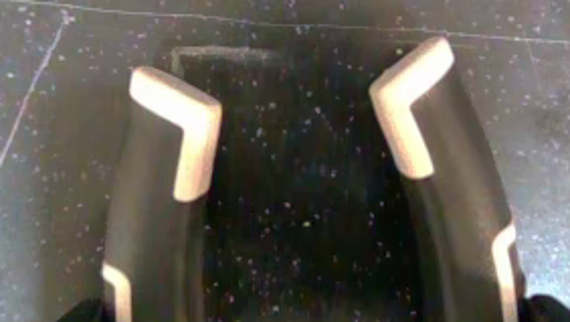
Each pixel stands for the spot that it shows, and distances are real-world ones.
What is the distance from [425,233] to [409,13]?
1.32 inches

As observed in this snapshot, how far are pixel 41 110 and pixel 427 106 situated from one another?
56 mm

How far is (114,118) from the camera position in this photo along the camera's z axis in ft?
0.324

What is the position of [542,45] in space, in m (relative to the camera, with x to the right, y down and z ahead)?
(0.040, -0.018, 0.100)

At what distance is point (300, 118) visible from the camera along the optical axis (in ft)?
0.327

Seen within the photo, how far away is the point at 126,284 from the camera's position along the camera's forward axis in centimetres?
8.5

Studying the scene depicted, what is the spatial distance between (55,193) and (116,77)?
0.064 ft

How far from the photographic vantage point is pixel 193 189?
0.278ft

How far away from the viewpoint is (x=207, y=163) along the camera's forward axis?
0.280 feet

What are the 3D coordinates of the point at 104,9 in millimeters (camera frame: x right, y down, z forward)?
(-27, -23, 96)

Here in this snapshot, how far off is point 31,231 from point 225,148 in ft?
0.104

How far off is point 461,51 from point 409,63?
0.054ft

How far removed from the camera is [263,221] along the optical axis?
10.2 cm

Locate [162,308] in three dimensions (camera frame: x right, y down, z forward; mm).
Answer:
(-15, 18, 85)

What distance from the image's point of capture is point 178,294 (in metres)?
0.085

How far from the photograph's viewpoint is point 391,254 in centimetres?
10.3

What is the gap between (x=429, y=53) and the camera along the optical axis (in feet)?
0.290

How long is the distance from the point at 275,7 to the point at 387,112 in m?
0.025
